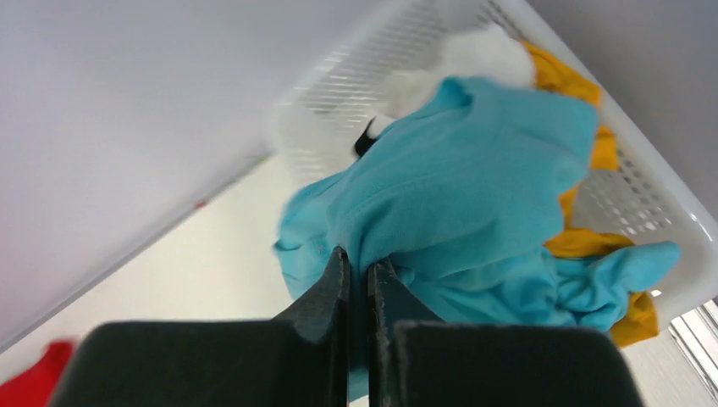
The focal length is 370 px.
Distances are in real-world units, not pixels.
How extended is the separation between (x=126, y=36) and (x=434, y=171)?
0.882 feet

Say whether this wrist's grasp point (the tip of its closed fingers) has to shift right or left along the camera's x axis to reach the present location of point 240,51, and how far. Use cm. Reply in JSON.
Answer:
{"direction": "left", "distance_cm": 11.3}

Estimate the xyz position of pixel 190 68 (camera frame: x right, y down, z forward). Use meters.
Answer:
(-0.155, -0.126, 0.328)

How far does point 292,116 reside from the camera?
0.387 m

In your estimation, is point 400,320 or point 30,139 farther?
point 30,139

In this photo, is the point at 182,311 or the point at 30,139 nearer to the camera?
the point at 30,139

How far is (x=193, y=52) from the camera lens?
0.313 m

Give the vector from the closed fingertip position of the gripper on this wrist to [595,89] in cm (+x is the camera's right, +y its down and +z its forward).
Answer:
(16.5, -10.1, 10.5)

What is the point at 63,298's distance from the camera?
61.8cm

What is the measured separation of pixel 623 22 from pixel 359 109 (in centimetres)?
24.7

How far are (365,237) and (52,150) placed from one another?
35.4 centimetres

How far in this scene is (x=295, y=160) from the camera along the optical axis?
376mm

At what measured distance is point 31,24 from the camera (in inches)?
9.14

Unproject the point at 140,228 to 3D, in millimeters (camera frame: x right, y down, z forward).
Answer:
(-331, 31, 541)

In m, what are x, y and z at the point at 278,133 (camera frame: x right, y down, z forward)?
(-0.086, -0.077, 0.379)

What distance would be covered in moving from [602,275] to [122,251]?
2.077 feet

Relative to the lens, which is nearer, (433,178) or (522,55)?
(433,178)

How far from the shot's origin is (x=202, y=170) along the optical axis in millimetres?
490

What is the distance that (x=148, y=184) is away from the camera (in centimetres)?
45.4

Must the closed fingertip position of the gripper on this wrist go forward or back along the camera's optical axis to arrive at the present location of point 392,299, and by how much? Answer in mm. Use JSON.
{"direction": "back", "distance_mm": 62}

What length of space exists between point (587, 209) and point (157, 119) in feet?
1.352

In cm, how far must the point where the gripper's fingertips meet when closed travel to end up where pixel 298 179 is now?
22.6

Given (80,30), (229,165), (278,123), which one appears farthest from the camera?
(229,165)

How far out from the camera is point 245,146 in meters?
0.491

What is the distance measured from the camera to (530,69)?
274mm

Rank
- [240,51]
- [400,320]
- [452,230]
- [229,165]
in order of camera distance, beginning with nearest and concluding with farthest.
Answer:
[400,320], [452,230], [240,51], [229,165]

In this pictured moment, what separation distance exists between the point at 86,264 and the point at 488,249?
632 millimetres
